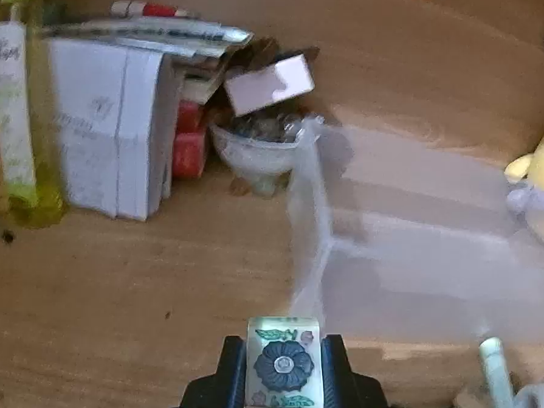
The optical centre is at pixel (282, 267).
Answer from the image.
1. Write the position of the dark flower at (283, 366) relative to the camera as x, y, z, in inches, using the axes x right, y up, z backward.
0.0, -1.3, -4.3
